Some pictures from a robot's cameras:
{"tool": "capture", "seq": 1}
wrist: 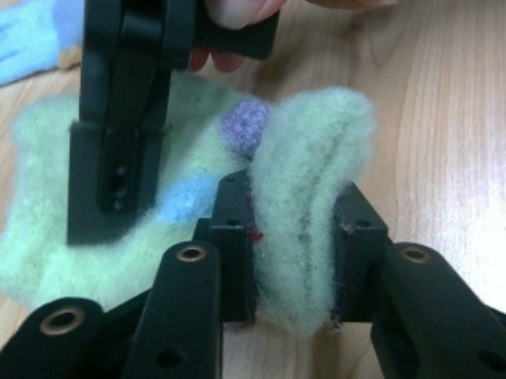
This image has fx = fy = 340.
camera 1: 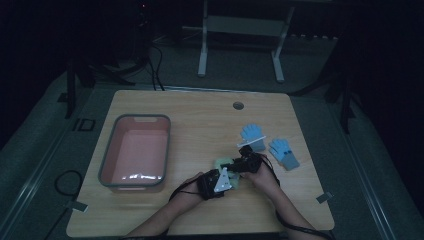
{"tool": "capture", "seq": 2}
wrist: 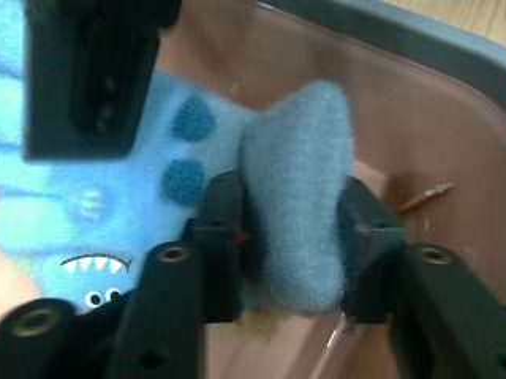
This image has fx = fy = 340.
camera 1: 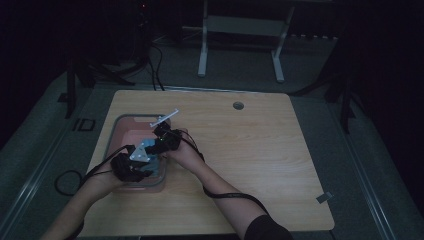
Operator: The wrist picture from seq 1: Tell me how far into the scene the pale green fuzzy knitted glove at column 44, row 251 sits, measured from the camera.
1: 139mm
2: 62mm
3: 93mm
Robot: 3
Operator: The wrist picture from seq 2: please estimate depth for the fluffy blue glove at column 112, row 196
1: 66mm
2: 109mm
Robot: 2
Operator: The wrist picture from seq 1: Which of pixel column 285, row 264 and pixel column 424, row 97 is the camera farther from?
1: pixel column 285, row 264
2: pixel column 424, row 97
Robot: 2
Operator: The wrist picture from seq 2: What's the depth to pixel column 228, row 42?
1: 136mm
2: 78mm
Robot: 1
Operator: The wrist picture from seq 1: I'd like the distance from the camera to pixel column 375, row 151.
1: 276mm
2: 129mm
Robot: 2
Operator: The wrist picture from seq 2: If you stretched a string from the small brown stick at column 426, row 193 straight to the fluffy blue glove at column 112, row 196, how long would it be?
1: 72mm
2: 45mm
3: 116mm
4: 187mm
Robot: 3
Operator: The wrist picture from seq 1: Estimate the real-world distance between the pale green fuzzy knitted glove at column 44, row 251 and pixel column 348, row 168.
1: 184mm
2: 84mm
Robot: 2
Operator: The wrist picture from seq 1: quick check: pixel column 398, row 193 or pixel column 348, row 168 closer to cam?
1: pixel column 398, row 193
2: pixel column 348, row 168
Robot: 2
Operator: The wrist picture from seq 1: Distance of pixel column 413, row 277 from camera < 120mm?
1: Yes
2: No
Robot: 1
